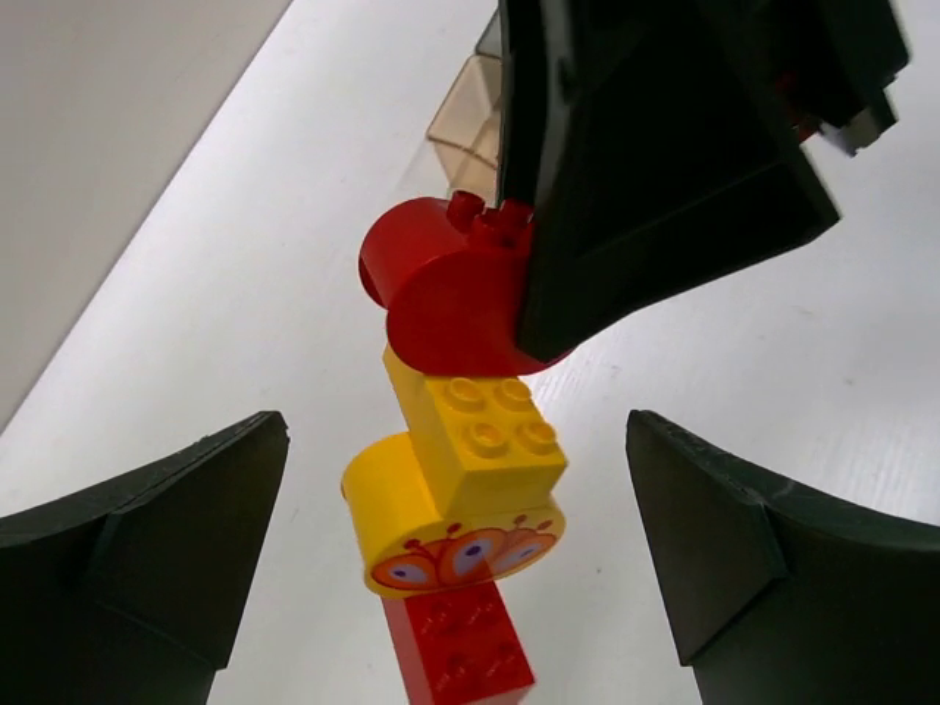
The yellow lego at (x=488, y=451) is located 14 millimeters from the end effector's fingertips.
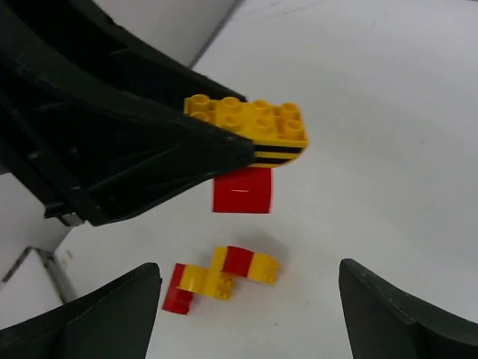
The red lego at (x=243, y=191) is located 55 millimeters from the end effector's fingertips.
